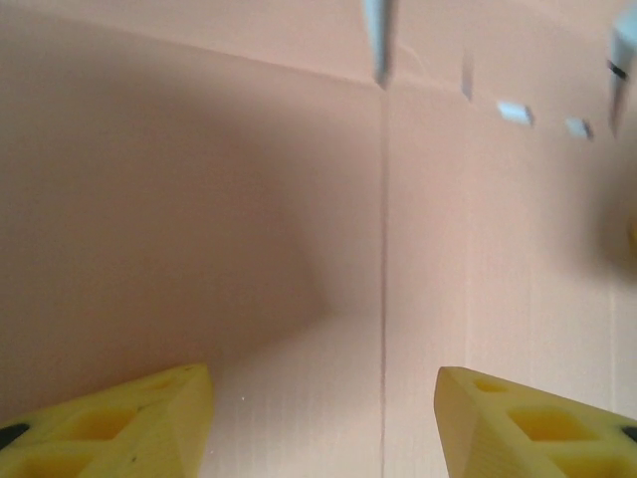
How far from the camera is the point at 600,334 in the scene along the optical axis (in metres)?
0.188

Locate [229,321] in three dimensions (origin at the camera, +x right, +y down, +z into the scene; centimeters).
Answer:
(-2.2, 2.0, 9.7)

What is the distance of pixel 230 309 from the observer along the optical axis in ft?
0.320

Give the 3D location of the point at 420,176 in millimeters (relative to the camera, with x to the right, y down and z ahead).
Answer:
(34, -21, 129)

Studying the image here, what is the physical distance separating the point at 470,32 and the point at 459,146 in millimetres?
42

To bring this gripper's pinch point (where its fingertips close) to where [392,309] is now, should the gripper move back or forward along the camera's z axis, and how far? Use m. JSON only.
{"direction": "forward", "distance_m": 0.030}

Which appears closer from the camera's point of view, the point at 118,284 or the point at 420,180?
the point at 118,284

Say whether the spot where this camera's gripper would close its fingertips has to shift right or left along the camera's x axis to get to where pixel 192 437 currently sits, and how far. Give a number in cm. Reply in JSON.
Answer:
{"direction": "left", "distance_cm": 2.8}

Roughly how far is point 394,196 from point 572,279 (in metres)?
0.109

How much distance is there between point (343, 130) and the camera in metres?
0.113

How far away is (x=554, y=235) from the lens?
168 mm

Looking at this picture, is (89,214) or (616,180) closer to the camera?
(89,214)

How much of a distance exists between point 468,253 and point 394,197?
40 mm

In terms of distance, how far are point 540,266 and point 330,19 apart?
5.01 inches

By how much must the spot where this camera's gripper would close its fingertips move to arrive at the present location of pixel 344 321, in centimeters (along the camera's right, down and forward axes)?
(0.7, -1.1, 2.1)

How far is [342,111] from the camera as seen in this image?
0.113 metres

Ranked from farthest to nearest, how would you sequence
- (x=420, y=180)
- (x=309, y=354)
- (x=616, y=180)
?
(x=616, y=180) → (x=420, y=180) → (x=309, y=354)

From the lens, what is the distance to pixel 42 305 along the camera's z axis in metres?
0.079

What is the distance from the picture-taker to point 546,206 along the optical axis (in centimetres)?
16.5

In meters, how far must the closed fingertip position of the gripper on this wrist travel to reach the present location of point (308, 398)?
0.019

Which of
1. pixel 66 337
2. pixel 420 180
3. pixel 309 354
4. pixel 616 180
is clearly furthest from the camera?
pixel 616 180

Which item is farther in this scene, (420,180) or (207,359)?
(420,180)

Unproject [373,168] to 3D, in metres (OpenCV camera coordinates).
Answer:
(0.017, -0.022, 0.119)

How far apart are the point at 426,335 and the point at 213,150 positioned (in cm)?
9.0

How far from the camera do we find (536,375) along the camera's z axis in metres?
0.163

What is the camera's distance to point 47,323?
0.079 meters
